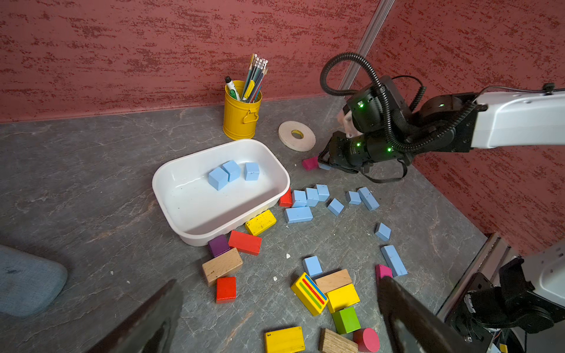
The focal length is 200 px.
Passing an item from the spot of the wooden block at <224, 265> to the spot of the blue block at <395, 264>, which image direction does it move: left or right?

Right

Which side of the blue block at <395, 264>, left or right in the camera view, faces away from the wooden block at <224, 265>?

Right

